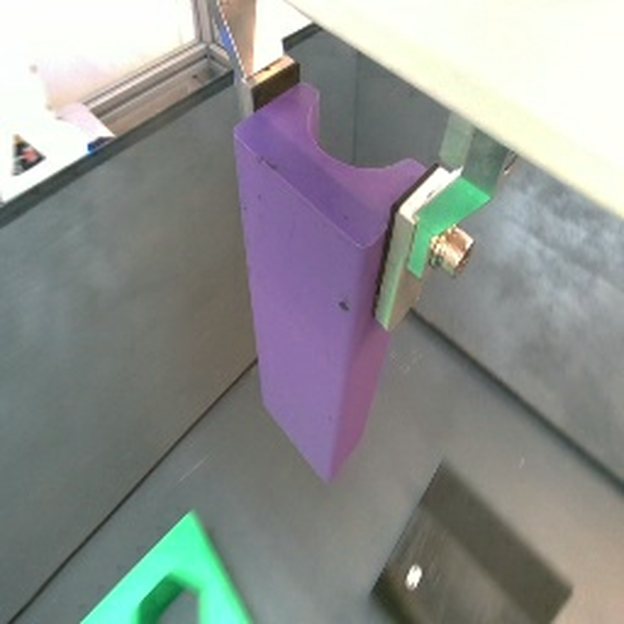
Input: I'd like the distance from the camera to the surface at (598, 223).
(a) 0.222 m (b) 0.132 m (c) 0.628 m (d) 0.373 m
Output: (d) 0.373 m
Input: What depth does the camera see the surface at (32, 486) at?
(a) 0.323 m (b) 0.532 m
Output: (a) 0.323 m
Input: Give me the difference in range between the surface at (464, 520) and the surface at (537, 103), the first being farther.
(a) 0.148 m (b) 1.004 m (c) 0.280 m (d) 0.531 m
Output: (c) 0.280 m
